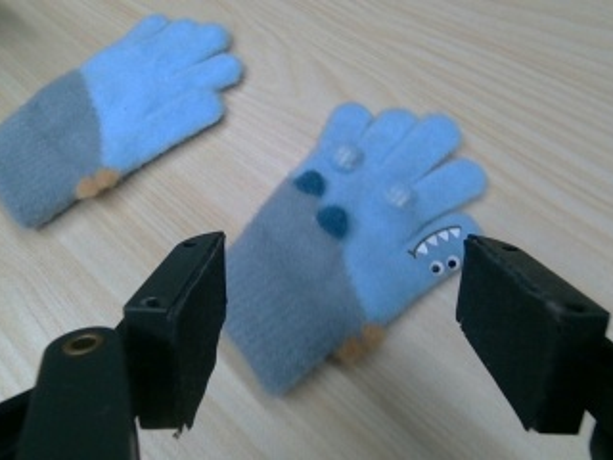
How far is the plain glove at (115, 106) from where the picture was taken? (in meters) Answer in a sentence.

Seen from the camera, the plain glove at (115, 106) lies at a depth of 0.201m.

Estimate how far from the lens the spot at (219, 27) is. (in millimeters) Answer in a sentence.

The z-distance from the camera to the spot at (219, 27) is 223mm.

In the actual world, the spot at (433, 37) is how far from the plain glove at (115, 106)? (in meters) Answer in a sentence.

The distance of the spot at (433, 37) from the plain glove at (115, 106) is about 0.167m.

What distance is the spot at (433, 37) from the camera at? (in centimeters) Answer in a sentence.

The spot at (433, 37) is at a depth of 22.0cm.

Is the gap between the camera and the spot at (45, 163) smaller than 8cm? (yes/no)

No

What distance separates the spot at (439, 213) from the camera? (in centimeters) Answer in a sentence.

Along the camera's viewing axis, the spot at (439, 213) is 17.2cm out.

